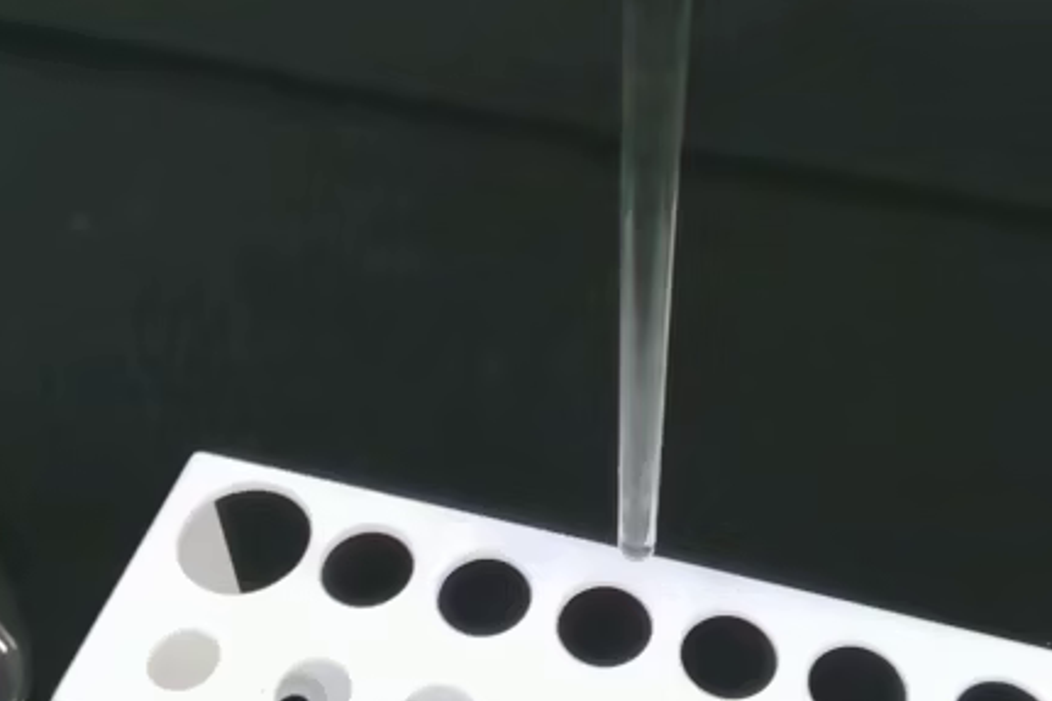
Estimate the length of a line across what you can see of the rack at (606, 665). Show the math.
Physical span ≈ 21.2 cm
Edge pixels: (84, 644), (1026, 644)
Apparent span = 1026 - 84 = 942 px
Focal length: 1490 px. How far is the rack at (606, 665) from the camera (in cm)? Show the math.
Depth = focal length · physical span / apparent span = 1490 · 21.2 / 942 = 33.5 cm
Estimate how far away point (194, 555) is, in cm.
36.6
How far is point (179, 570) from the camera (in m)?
0.351
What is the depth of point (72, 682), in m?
0.332
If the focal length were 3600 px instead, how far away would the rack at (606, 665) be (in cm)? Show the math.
Depth = focal length · physical span / apparent span = 3600 · 21.2 / 942 = 81.0 cm
